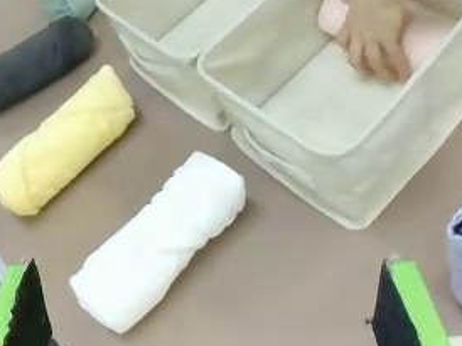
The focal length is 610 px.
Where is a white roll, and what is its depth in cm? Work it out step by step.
Position in the image: (127, 274)
Opposite edges: (90, 312), (232, 170)
Apparent size = √((232 - 90)² + (312 - 170)²) = 201 px
True size ≈ 21.3 cm
Depth = focal length · true size / apparent size = 610 · 21.3 / 201 = 64.6 cm
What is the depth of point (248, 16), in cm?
68.6
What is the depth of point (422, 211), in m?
0.624
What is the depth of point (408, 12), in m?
0.700
